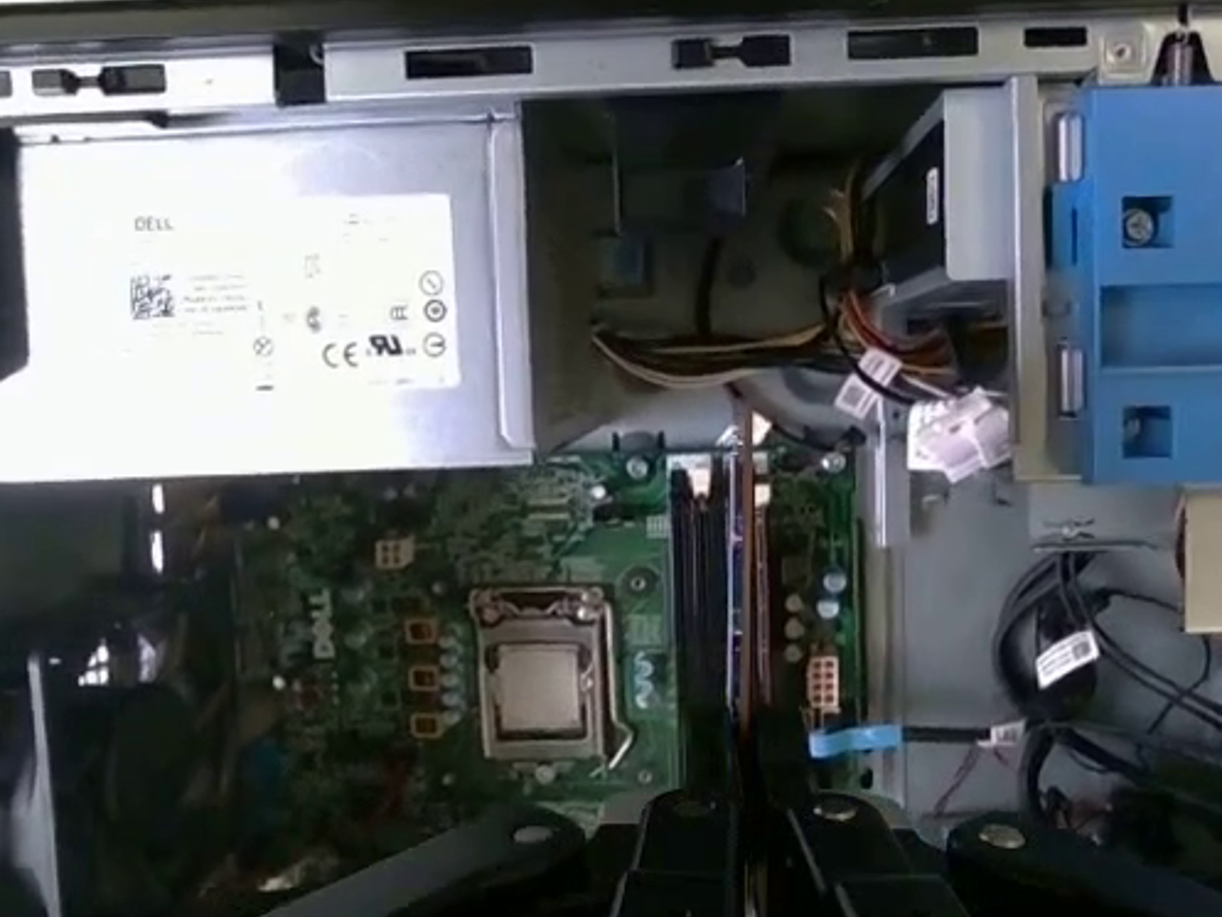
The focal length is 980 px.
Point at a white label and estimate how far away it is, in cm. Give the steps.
Pixel: (1075, 650)
Endpoints: (1036, 673), (1095, 641)
Apparent size = √((1095 - 1036)² + (673 - 641)²) = 67 px
Actual size ≈ 2.3 cm
Distance = focal length · actual size / apparent size = 980 · 2.3 / 67 = 33.6 cm
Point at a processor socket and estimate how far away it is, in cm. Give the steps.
Pixel: (547, 637)
Endpoints: (543, 588), (559, 759)
Apparent size = √((559 - 543)² + (759 - 588)²) = 172 px
Actual size ≈ 6.5 cm
Distance = focal length · actual size / apparent size = 980 · 6.5 / 172 = 37.0 cm
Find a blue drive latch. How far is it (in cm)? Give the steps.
Pixel: (1169, 256)
Endpoints: (1166, 87), (1166, 483)
Apparent size = 483 - 87 = 396 px
Actual size ≈ 8.1 cm
Distance = focal length · actual size / apparent size = 980 · 8.1 / 396 = 20.0 cm
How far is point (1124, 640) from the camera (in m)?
0.373
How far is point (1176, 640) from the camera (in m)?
0.371
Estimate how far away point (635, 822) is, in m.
0.120
